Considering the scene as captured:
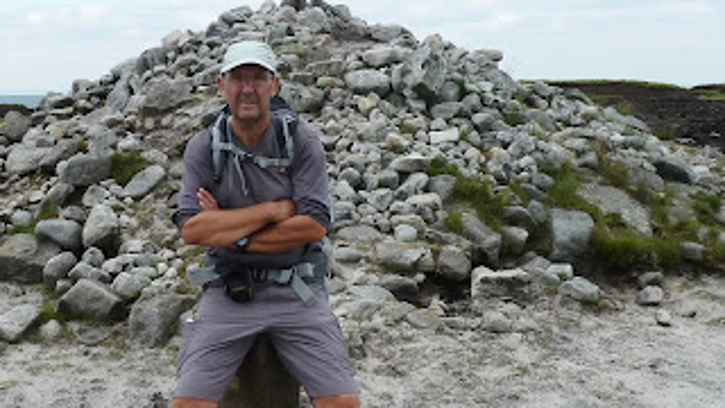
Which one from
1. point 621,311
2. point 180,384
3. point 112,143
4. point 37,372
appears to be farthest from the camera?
point 112,143

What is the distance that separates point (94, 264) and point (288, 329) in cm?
588

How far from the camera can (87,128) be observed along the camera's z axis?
47.2 feet

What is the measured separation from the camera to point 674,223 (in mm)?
13905

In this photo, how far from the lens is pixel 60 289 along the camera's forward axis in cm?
1054

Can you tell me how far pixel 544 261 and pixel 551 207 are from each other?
1.51 metres

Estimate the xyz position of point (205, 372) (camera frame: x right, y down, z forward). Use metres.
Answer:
(-1.00, 1.07, 5.75)

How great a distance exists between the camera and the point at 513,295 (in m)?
11.3

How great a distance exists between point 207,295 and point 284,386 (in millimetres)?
829

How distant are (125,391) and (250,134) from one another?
3.56 metres

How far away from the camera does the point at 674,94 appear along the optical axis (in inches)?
2057

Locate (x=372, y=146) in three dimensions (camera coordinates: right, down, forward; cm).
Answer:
(13, -84, 1355)

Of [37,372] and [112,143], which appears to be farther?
[112,143]

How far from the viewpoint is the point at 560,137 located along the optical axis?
629 inches

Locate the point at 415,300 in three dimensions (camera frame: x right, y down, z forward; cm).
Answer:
(60, 113, 1094)

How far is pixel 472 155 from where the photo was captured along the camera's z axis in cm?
1381

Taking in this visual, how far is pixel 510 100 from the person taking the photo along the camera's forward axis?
53.0ft

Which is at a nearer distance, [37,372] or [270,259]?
[270,259]

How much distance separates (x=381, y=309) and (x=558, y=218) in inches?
148

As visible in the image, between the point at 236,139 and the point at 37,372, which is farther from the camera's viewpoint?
the point at 37,372

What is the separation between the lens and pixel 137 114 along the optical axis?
1466 cm

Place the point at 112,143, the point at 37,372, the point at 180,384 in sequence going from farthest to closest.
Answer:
the point at 112,143 > the point at 37,372 > the point at 180,384

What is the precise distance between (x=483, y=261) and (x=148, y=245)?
4.27 m
